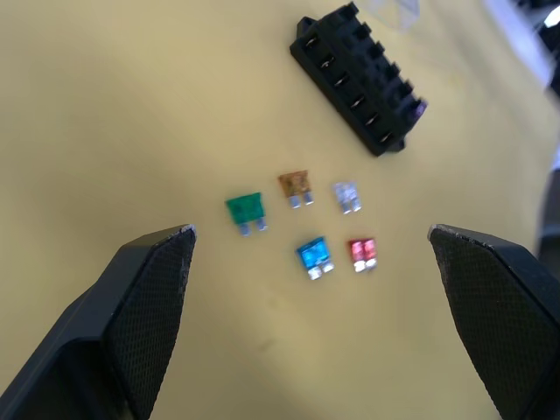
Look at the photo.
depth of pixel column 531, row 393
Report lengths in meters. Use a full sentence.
The depth of pixel column 531, row 393 is 0.062 m.
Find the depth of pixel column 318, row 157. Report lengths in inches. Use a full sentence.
The estimated depth of pixel column 318, row 157 from the camera is 8.5 in.
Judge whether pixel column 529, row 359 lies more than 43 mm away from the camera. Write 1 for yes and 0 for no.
1
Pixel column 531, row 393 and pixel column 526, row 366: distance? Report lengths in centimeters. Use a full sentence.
Measured in 3D, the distance from pixel column 531, row 393 to pixel column 526, row 366 is 0.4 cm.
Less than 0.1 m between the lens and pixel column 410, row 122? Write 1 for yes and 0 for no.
0
